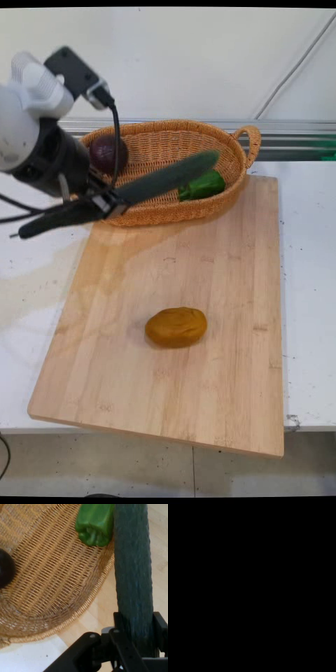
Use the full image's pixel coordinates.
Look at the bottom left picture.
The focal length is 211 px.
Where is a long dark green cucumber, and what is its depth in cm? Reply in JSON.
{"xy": [132, 570], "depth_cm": 16.6}
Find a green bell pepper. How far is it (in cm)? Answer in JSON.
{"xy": [95, 523], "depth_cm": 35.8}
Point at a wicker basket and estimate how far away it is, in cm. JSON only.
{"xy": [48, 588], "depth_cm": 40.2}
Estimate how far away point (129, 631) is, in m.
0.161
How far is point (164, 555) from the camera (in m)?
0.398
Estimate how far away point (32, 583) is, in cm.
40.8
